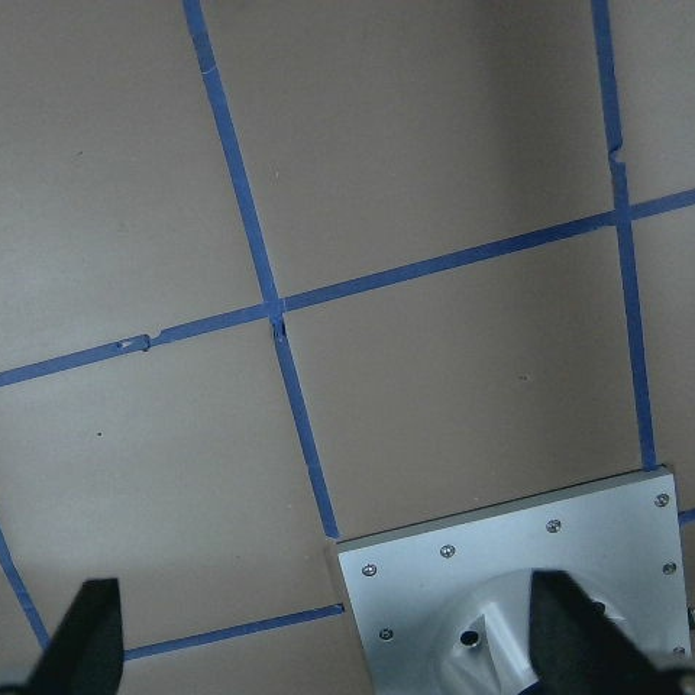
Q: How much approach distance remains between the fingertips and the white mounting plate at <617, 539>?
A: 13.1 in.
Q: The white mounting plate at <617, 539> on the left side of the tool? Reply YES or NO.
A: NO.
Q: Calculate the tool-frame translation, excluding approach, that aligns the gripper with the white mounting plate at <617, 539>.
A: Right: 9.7 in, down: 4.9 in.
